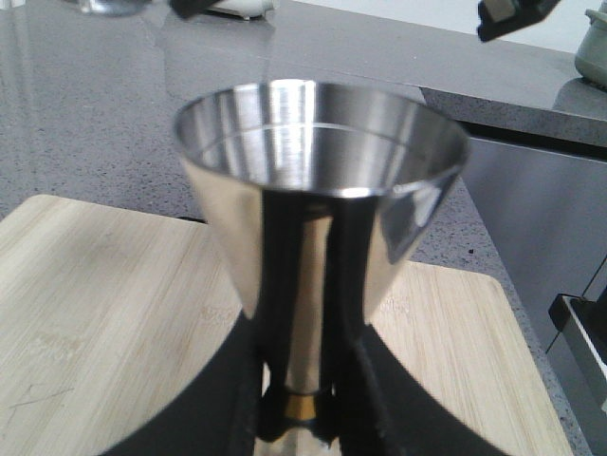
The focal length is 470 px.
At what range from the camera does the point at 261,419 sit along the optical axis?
69mm

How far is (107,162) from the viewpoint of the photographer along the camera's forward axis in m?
0.354

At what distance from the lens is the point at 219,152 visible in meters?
0.094

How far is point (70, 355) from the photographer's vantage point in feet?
0.616

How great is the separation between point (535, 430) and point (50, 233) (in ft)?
0.813

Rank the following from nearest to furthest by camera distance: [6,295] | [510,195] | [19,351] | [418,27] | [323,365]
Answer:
[323,365], [19,351], [6,295], [510,195], [418,27]

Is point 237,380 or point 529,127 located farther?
point 529,127

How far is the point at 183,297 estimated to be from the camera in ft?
0.740

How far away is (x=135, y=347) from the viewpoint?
19.7 cm

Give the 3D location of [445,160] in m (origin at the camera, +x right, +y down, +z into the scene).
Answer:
(0.026, -0.009, 0.085)

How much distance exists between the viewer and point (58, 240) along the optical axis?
9.59 inches

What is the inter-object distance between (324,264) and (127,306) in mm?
172

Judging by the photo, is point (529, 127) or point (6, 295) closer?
point (6, 295)

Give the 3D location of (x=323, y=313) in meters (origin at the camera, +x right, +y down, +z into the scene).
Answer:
(0.003, 0.017, 0.076)

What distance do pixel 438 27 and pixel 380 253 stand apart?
1.280m

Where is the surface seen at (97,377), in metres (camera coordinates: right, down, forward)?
(-0.080, 0.065, 0.182)

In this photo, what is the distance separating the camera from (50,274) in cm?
22.3

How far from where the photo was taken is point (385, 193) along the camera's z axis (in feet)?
0.203

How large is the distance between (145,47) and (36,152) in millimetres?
327

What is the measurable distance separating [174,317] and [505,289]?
21.2cm

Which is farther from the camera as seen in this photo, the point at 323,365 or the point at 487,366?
the point at 487,366

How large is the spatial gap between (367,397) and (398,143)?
0.157ft

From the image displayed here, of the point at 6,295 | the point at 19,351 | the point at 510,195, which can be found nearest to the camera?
the point at 19,351
